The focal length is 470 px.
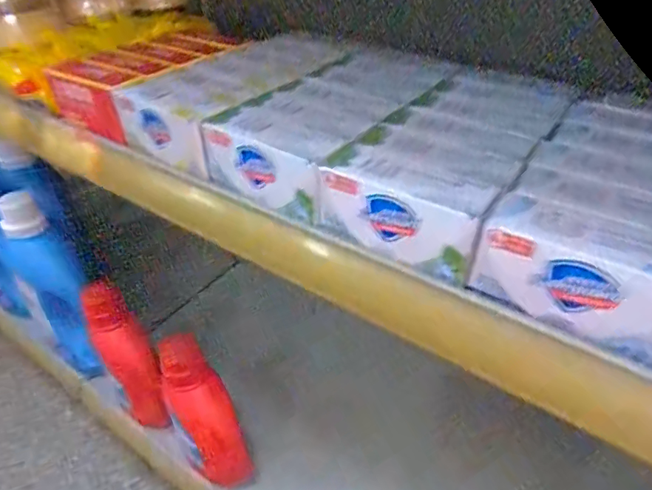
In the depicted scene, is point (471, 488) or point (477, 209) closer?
point (477, 209)

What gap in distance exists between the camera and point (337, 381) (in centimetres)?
68.8

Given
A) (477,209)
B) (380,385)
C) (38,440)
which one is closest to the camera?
(477,209)

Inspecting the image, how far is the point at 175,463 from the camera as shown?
696 mm

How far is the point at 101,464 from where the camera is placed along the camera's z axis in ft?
2.68

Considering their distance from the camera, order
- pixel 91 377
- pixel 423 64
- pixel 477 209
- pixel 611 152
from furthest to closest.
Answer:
1. pixel 91 377
2. pixel 423 64
3. pixel 611 152
4. pixel 477 209

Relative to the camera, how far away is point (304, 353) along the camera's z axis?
2.311 ft

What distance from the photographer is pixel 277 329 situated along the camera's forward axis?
71.4 centimetres

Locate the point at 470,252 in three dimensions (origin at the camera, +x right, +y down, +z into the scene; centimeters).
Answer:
(7.6, 0.4, 24.6)

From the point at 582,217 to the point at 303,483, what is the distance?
22.04 inches

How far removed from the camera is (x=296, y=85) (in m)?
0.38

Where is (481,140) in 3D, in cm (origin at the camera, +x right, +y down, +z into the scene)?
(10.2, -6.9, 30.8)

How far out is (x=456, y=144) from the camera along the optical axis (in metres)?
0.30

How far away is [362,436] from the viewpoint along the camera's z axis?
656 mm

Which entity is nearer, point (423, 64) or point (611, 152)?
point (611, 152)

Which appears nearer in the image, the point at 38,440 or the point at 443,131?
the point at 443,131

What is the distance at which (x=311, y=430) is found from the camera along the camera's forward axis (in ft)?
2.22

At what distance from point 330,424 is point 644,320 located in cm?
53.2

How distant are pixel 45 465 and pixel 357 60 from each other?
859 mm

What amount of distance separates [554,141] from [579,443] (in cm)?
43.4

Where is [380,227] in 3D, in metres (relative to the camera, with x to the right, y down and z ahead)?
(0.031, -0.010, 0.271)

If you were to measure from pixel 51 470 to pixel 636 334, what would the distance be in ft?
3.06

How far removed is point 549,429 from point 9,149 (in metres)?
0.90
